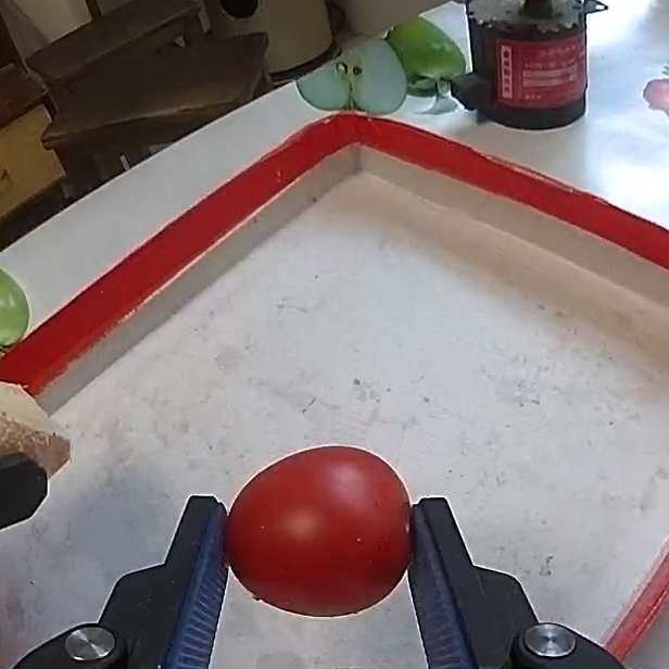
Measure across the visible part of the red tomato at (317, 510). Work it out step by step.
Real size ~ 3.0 cm
Endpoints: (317, 447), (317, 615)
Size in the image = 615 - 447 = 168 px
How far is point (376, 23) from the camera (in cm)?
196.7
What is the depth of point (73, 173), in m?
1.138
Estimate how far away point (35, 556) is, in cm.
20.1
